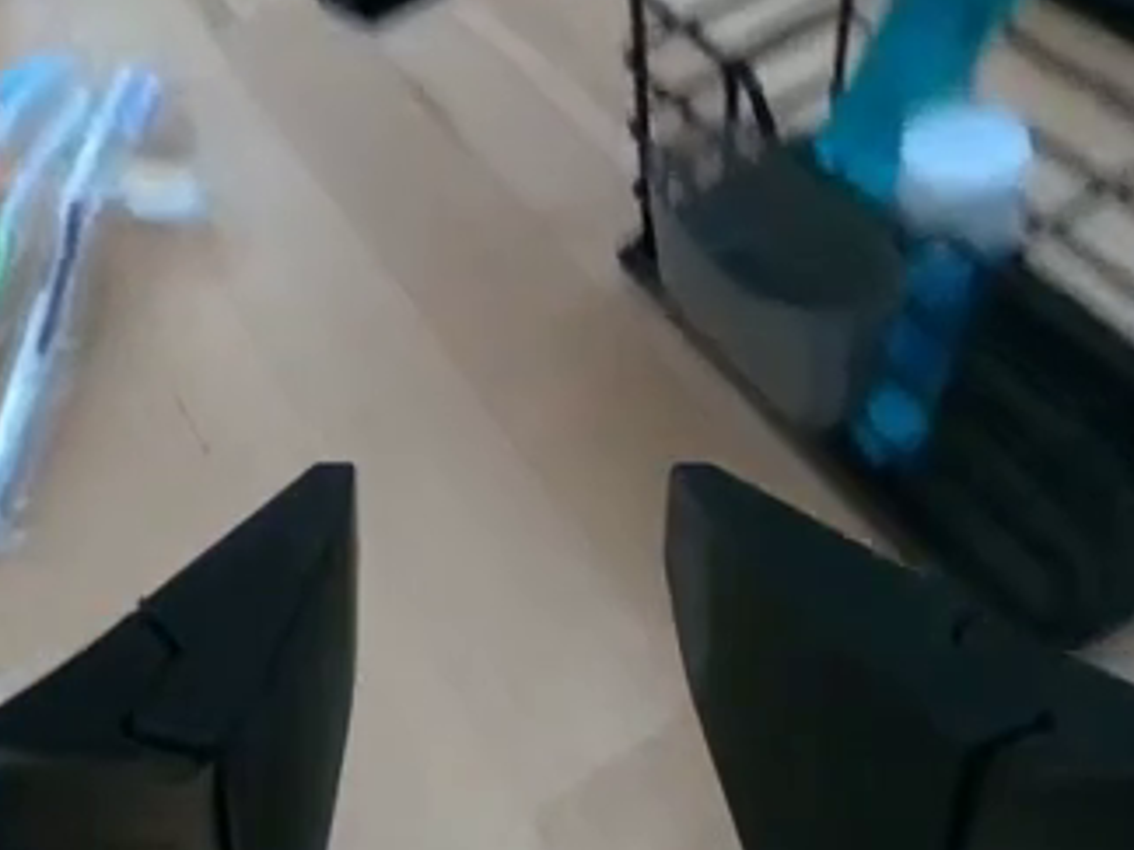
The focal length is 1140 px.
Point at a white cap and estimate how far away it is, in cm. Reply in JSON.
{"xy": [964, 152], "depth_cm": 20.7}
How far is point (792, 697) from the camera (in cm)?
8.0
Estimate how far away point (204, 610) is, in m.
0.073
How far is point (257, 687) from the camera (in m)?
0.064
